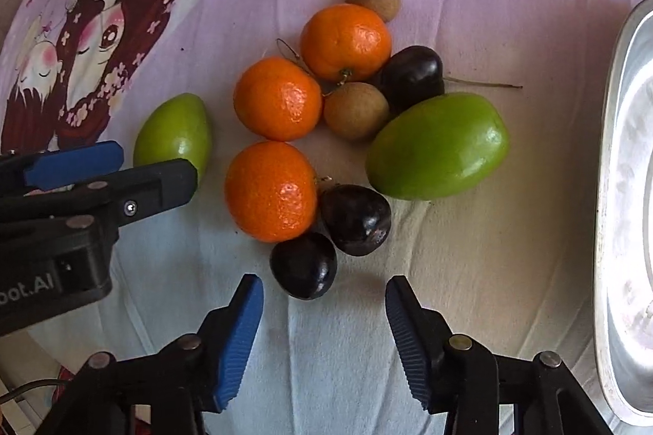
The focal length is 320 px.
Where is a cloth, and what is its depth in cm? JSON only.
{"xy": [114, 30], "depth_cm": 17.5}
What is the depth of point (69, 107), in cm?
19.1
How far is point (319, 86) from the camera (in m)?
0.121
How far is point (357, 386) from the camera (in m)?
0.129
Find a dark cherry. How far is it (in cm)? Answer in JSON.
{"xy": [356, 216], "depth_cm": 11.4}
